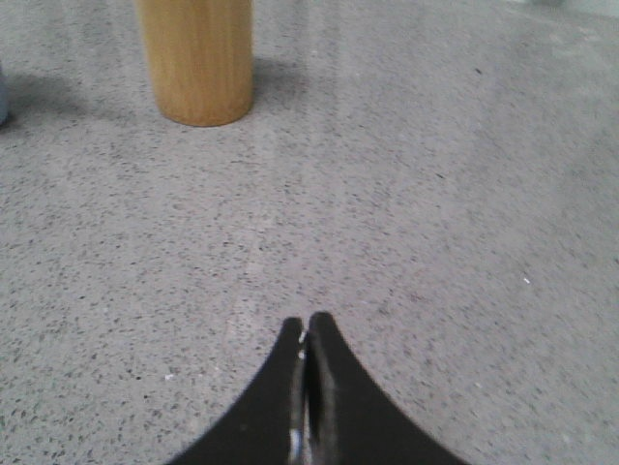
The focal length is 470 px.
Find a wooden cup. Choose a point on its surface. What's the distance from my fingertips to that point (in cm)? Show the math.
Where the fingertips would meet: at (318, 352), depth ≈ 11.7 cm
Wooden cup: at (196, 39), depth ≈ 30.3 cm
Forward = object depth - fingertip depth = 30.3 - 11.7 = 18.6 cm
Right of the fingertips ≈ -7.2 cm
Down from the fingertips ≈ -14.7 cm
Distance = sqrt(forward^2 + right^2 + down^2) = sqrt(18.6^2 + (-7.2)^2 + (-14.7)^2) = 24.8 cm
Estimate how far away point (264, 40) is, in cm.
47.6
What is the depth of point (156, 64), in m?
0.321
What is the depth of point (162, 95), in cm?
34.5
